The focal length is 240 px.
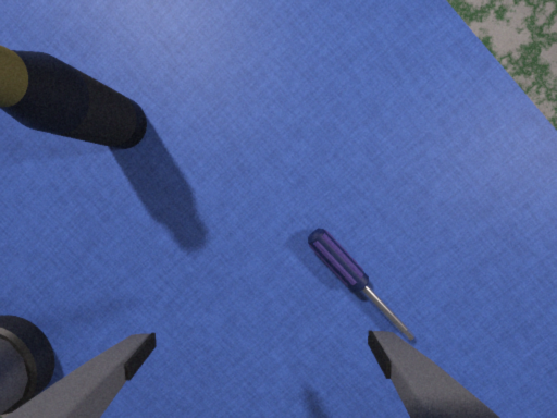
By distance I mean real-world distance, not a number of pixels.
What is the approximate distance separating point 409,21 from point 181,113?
20.6 centimetres

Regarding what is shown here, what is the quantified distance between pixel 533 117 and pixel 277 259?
24.6 cm

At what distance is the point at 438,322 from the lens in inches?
8.75

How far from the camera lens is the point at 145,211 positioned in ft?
0.739

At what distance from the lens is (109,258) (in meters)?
0.231

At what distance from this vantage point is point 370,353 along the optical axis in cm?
22.8

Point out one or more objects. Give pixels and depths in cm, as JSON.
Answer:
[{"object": "bottle", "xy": [66, 101], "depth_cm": 14.3}, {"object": "screwdriver", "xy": [351, 273], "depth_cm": 20.2}]

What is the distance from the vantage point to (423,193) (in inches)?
8.37

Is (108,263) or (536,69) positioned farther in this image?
(536,69)

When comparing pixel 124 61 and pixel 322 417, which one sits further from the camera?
pixel 322 417

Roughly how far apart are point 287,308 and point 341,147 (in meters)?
0.154

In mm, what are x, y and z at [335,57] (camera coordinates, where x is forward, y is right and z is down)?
(206, 48, -128)

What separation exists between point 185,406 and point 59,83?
0.287 m

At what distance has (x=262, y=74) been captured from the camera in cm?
21.0

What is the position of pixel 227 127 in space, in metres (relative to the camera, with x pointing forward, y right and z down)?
(0.215, -0.045, -0.071)

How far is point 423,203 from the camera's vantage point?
0.700ft

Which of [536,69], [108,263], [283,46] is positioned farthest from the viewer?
[536,69]

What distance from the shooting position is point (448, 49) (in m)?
0.201
